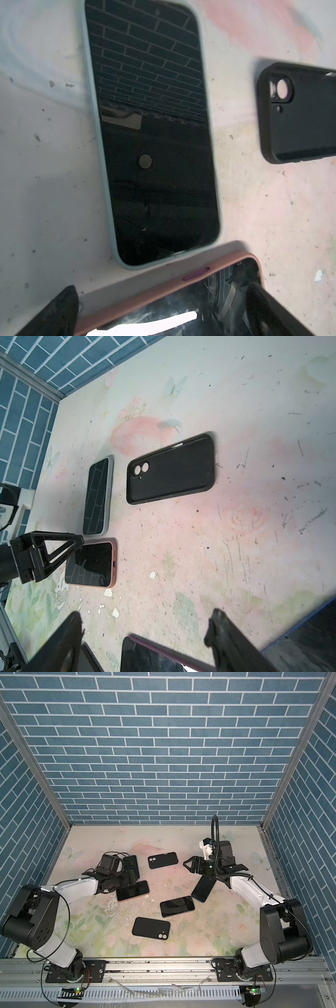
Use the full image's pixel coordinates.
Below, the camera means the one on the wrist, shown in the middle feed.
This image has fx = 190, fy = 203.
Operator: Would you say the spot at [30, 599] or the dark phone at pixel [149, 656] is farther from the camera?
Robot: That would be the spot at [30, 599].
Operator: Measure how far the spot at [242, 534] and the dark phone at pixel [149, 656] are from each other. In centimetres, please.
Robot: I get 19 centimetres.
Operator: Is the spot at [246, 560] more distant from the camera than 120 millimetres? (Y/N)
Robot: Y.
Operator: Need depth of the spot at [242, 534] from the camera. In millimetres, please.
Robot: 220 millimetres.
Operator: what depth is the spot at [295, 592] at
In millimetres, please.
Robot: Roughly 185 millimetres.
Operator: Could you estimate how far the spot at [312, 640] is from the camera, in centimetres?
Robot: The depth is 17 centimetres.
